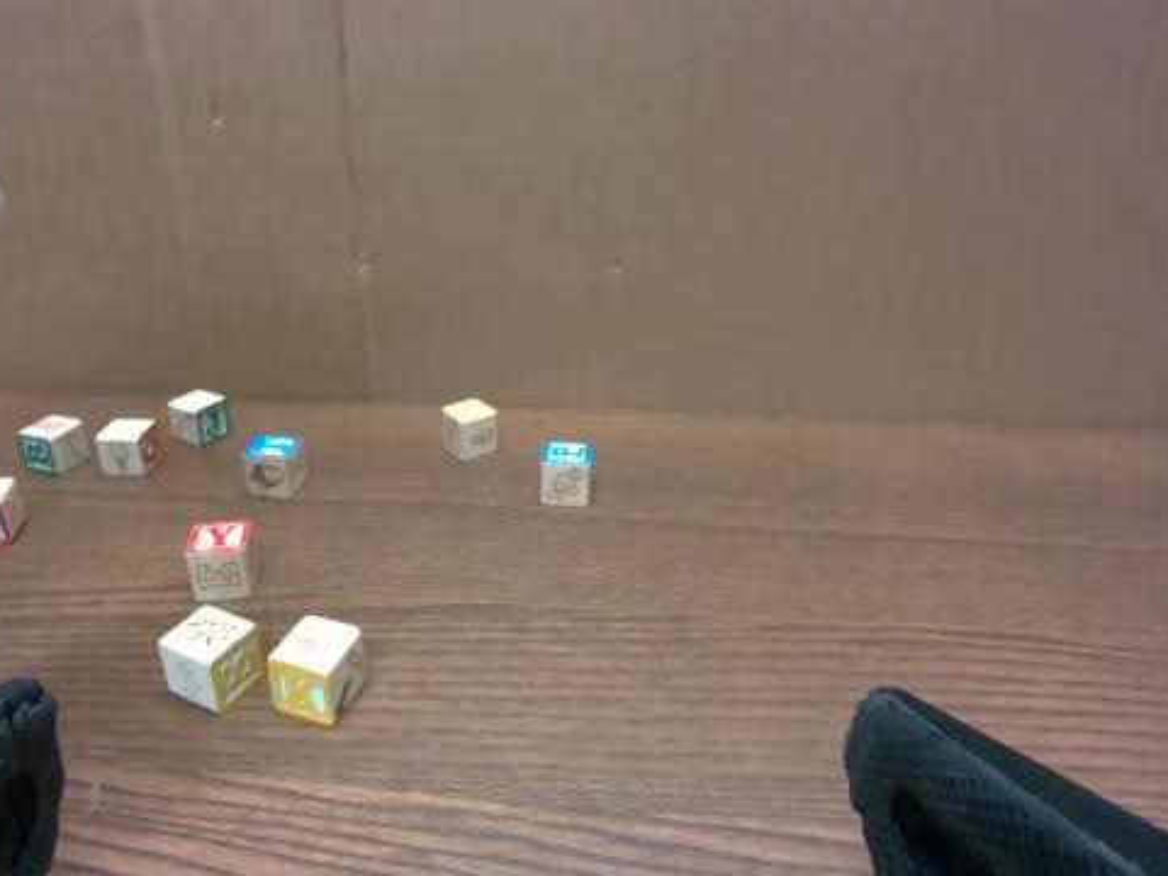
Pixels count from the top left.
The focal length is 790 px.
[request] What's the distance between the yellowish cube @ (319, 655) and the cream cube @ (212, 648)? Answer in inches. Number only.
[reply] 1.9
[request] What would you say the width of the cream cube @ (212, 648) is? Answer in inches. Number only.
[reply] 1.7
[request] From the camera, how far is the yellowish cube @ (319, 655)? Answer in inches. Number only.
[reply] 12.9
